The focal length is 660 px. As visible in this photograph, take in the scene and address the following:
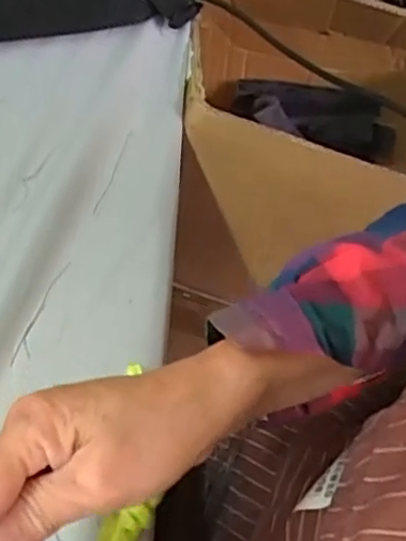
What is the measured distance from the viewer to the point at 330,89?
1053 mm

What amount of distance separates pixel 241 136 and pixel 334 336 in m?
0.246

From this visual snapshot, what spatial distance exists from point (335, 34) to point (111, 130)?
559 mm

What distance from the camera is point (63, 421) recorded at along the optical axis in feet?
0.838

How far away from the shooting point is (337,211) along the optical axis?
1.809 ft

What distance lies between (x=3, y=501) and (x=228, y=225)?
372mm

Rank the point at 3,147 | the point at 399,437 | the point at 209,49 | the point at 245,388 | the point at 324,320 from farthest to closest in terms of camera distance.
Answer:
the point at 209,49 → the point at 3,147 → the point at 324,320 → the point at 245,388 → the point at 399,437

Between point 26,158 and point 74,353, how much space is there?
157mm

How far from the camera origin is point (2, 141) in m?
0.477

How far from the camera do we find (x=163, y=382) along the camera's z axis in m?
0.272

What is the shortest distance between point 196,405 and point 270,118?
2.710 feet

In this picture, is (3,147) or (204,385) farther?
(3,147)

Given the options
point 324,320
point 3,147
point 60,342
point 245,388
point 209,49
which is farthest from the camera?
point 209,49

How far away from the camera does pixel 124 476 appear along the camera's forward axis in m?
0.250

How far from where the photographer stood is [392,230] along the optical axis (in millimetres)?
342

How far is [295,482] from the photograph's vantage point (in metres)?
0.414

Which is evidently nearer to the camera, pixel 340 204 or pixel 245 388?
pixel 245 388

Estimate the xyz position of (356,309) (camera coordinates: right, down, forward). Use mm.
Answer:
(69, 17, 307)

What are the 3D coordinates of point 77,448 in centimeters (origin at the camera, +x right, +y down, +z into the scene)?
(-4.9, 6.9, 25.6)

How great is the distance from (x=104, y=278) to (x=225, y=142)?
15.3cm

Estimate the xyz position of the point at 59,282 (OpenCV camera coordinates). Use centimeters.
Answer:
(-9.6, 0.8, 43.7)

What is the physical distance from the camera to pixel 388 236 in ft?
1.113

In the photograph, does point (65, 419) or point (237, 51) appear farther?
point (237, 51)
